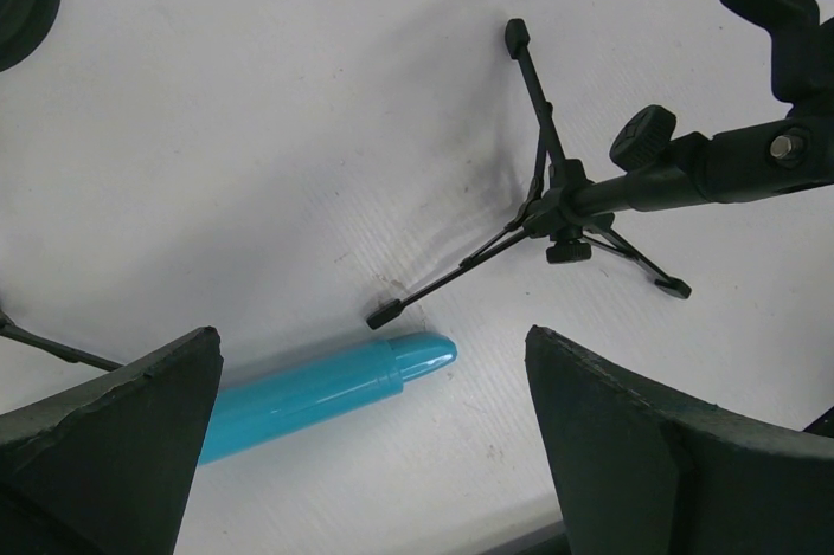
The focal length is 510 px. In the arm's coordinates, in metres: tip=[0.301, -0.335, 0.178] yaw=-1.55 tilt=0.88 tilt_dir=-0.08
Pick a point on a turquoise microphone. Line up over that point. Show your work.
Turquoise microphone: pixel (324, 385)
Going straight down, the gripper lands at: (344, 308)
Error right in the picture ≈ -0.012 m
Error up in the picture ≈ -0.041 m
Picture right, in the arm's axes = (cos(yaw), sin(yaw)) = (cos(-1.55), sin(-1.55)) = (0.021, -1.000)
Picture up, in the arm's axes = (-sin(yaw), cos(yaw)) = (1.000, 0.021)
Move = error right · picture right + error up · picture up = -0.012 · (0.021, -1.000) + (-0.041) · (1.000, 0.021) = (-0.041, 0.011) m
Target = tip + move = (0.301, -0.335) + (-0.041, 0.011) = (0.260, -0.324) m
Distance to move = √((-0.041)² + 0.011²) = 0.042 m
Already lined up (within 0.02 m)? 0.042 ≥ 0.02, so no
